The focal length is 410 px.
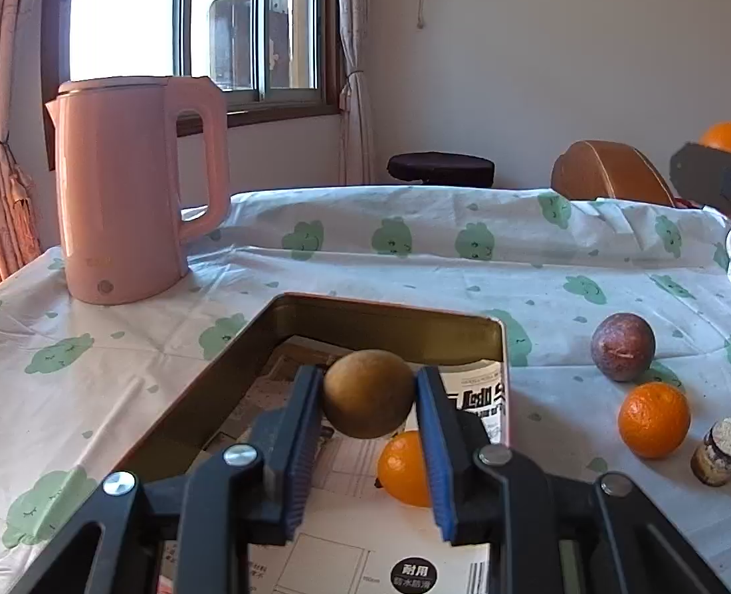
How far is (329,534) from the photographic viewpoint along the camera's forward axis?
0.16 m

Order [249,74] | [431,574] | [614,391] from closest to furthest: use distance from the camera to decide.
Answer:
[431,574], [614,391], [249,74]

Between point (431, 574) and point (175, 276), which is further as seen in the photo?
point (175, 276)

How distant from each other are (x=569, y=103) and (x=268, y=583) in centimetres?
264.4

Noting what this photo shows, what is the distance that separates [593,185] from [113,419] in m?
1.62

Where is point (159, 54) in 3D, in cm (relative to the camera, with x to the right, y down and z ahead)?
(-73.2, -84.1, 110.8)

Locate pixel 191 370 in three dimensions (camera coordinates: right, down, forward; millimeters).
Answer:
(-121, 52, 261)

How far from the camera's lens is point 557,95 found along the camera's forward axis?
2054mm

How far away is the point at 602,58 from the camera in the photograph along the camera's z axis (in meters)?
1.84

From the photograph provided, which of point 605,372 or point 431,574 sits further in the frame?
point 605,372

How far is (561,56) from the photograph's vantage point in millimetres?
1935

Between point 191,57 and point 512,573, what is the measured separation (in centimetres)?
161.2

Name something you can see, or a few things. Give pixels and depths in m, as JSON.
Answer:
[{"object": "open metal tin", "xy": [393, 317], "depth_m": 0.257}, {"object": "tabletop", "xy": [46, 353], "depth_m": 0.260}, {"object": "round brown fruit", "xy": [368, 392], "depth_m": 0.107}]

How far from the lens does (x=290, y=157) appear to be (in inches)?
74.34

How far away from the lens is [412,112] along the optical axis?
7.869 ft

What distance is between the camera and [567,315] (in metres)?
0.33

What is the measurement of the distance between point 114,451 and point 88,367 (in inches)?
3.91

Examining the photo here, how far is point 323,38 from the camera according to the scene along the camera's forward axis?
78.36 inches
